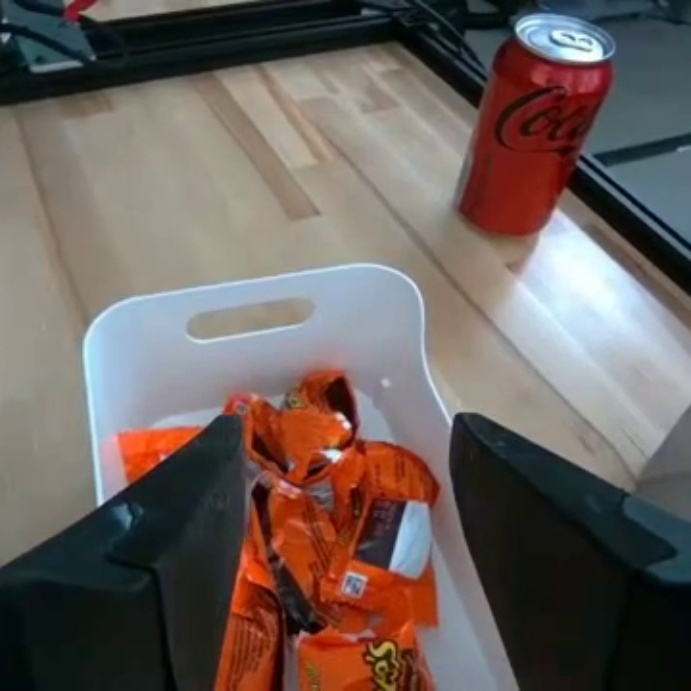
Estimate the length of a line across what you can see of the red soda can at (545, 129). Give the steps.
Physical span ~ 6.1 cm
Edges: (480, 108), (582, 142)
Span in the image = sqrt((582 - 480)**2 + (142 - 108)**2) = 108 px
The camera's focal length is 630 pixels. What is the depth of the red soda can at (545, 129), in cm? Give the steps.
Distance from the camera = focal length * physical span / span in the image = 630 * 6.1 / 108 = 35.6 cm
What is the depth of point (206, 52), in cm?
51.5
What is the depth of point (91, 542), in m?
0.06
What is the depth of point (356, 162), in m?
0.46
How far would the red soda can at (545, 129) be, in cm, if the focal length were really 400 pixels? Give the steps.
Distance from the camera = focal length * physical span / span in the image = 400 * 6.1 / 108 = 22.6 cm
